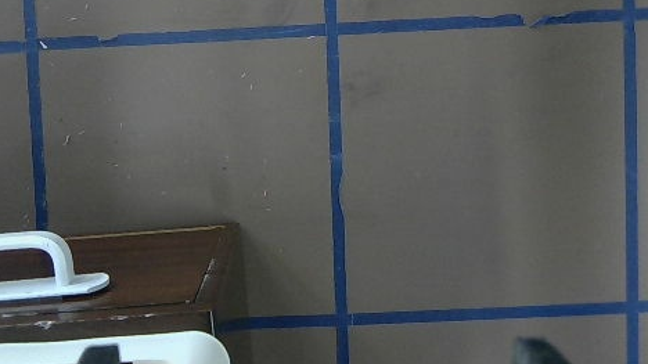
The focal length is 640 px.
Input: What forward advance puts the fingertips level with the long white bar handle at (63, 283)?
Output: 0.195 m.
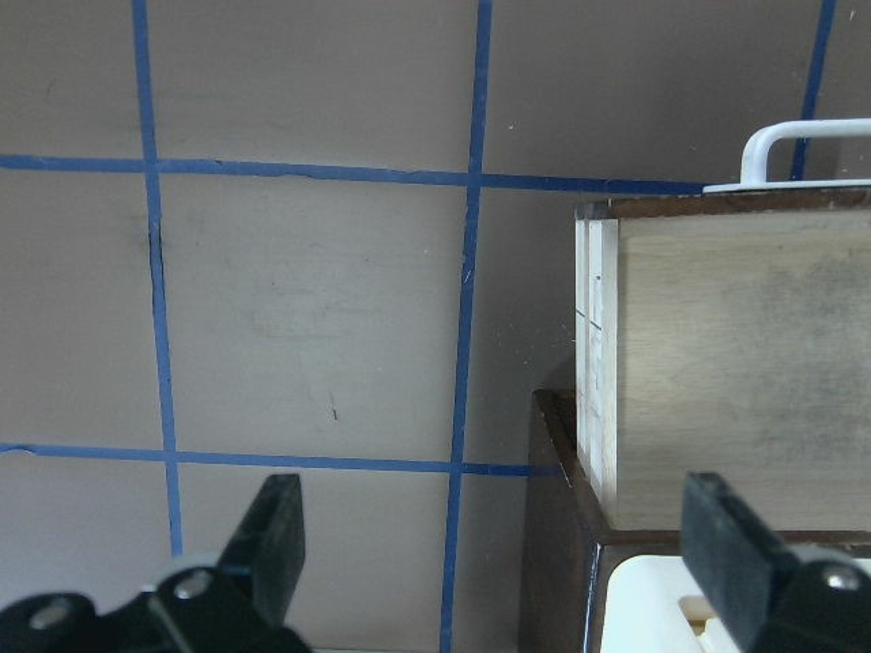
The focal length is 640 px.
Input: What forward advance puts the fingertips level with the long white bar handle at (754, 162)?
Output: 0.188 m.
